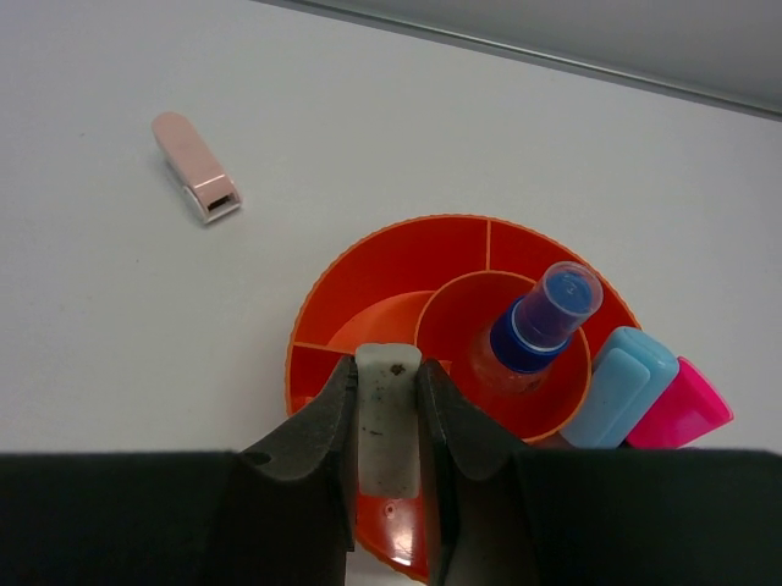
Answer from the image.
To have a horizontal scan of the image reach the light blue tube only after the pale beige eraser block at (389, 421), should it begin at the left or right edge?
left
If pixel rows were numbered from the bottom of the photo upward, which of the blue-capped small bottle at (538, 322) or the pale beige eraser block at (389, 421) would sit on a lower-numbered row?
the pale beige eraser block
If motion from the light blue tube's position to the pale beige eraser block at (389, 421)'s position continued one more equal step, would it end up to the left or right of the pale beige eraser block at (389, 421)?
left
